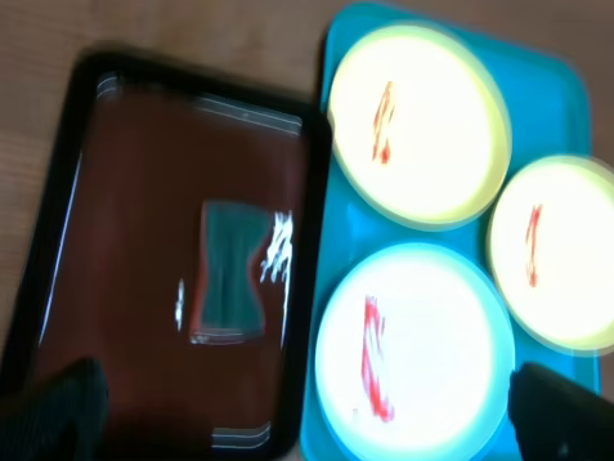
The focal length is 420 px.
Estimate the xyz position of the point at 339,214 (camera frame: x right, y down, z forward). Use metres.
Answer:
(0.027, -0.014, 0.359)

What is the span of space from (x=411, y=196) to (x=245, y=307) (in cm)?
17.8

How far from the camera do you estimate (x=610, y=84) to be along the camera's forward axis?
497 mm

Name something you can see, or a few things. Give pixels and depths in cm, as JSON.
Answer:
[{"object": "blue plate", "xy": [412, 353], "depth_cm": 35.9}]

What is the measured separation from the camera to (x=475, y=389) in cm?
37.2

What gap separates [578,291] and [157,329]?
40.7 cm

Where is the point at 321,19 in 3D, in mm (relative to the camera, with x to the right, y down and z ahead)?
(13, -195, 385)

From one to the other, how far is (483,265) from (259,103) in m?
0.254

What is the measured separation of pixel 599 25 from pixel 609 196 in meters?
0.227

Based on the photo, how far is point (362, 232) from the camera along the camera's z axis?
364mm

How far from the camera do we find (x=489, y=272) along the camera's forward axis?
39.2 centimetres

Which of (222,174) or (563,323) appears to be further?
(563,323)

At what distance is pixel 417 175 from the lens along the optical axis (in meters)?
0.387

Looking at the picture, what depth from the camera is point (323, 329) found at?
0.335 meters

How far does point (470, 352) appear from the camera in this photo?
1.235 feet

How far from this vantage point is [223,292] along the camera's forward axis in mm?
315
